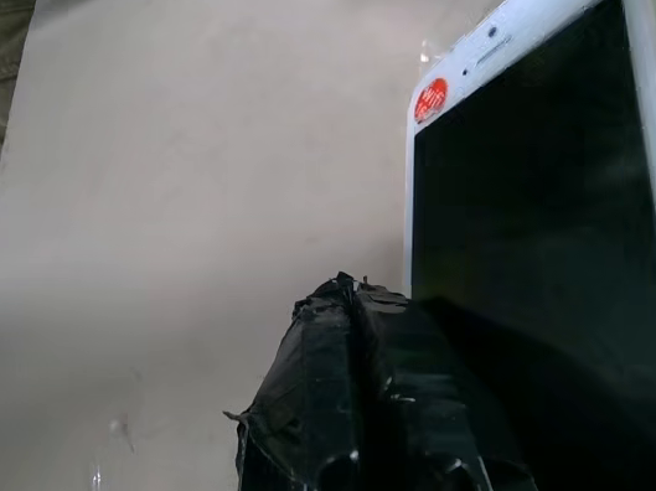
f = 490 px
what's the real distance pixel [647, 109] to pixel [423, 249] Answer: Approximately 0.050 m.
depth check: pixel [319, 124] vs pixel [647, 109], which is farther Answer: Pixel [319, 124].
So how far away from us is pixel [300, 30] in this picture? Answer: Approximately 0.169 m.
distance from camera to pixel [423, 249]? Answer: Approximately 0.111 m.
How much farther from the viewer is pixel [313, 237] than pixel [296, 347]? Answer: Approximately 0.062 m.
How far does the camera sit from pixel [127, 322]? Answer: Approximately 0.141 m.
